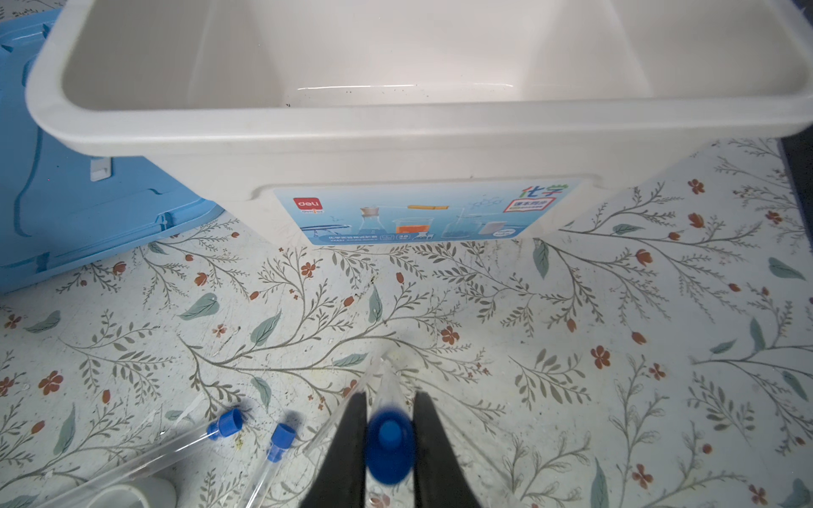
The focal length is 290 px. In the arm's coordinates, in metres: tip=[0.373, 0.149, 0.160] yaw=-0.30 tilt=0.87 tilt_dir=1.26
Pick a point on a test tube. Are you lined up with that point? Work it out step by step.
Test tube: pixel (386, 374)
Spot straight below the gripper: (388, 410)
Error right in the image ≈ 0.001 m
Error up in the image ≈ 0.012 m
Image right, in the arm's axes = (cos(yaw), sin(yaw)) = (cos(-0.30), sin(-0.30)) = (0.955, -0.296)
Image up, in the arm's axes = (-sin(yaw), cos(yaw)) = (0.296, 0.955)
Move = error right · image right + error up · image up = 0.001 · (0.955, -0.296) + 0.012 · (0.296, 0.955) = (0.005, 0.011) m
Target = tip + move = (0.373, 0.149) + (0.005, 0.011) = (0.378, 0.160) m
Length of the move = √(0.005² + 0.011²) = 0.012 m
Lined up (within 0.02 m)? 0.012 < 0.02, so yes
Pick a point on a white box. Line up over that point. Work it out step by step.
White box: pixel (396, 131)
Spot straight below the gripper: (388, 410)
Error right in the image ≈ 0.002 m
Error up in the image ≈ 0.085 m
Image right, in the arm's axes = (cos(yaw), sin(yaw)) = (cos(-0.30), sin(-0.30)) = (0.955, -0.296)
Image up, in the arm's axes = (-sin(yaw), cos(yaw)) = (0.296, 0.955)
Move = error right · image right + error up · image up = 0.002 · (0.955, -0.296) + 0.085 · (0.296, 0.955) = (0.027, 0.081) m
Target = tip + move = (0.373, 0.149) + (0.027, 0.081) = (0.400, 0.230) m
Length of the move = √(0.027² + 0.081²) = 0.085 m
Lined up before moving (within 0.02 m)? 0.085 ≥ 0.02, so no
